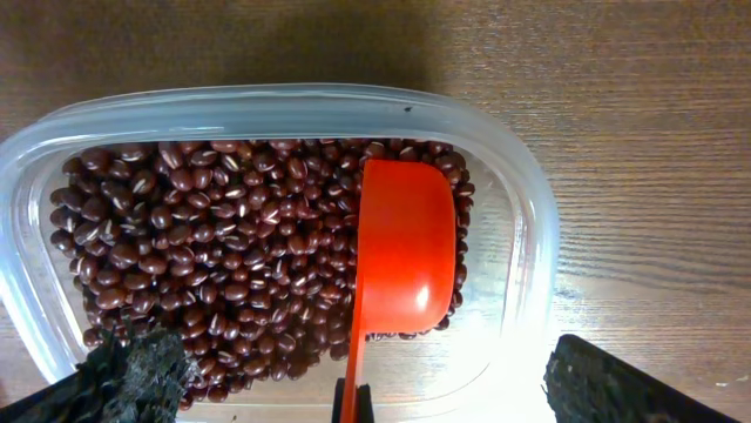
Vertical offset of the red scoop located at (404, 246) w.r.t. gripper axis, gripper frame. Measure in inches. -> up: 0.7 in
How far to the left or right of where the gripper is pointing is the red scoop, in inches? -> right: 0.4 in
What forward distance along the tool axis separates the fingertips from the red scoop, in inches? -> 0.9 in
